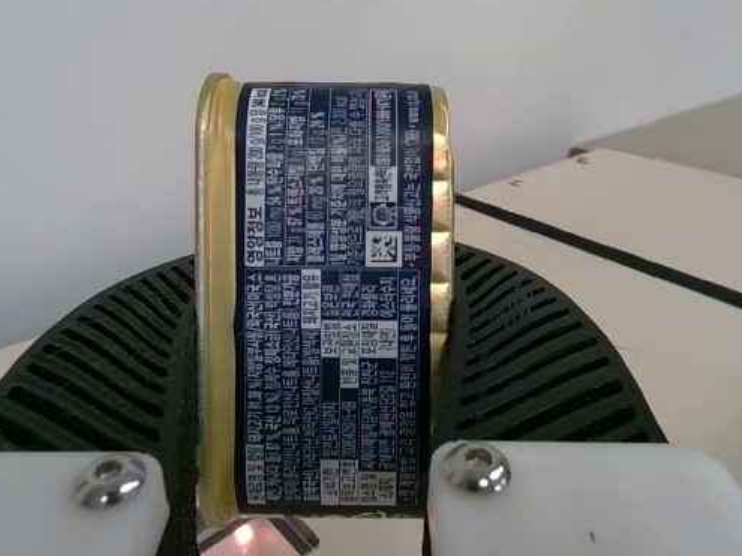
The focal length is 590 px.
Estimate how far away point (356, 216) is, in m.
0.103
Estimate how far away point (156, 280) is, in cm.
11.6
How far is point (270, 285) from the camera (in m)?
0.102
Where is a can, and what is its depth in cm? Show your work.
Position in the image: (326, 180)
Edge pixels: (324, 84), (324, 514)
Apparent size = 514 - 84 = 430 px
True size: about 7.8 cm
Depth = focal length * true size / apparent size = 590 * 7.8 / 430 = 10.7 cm
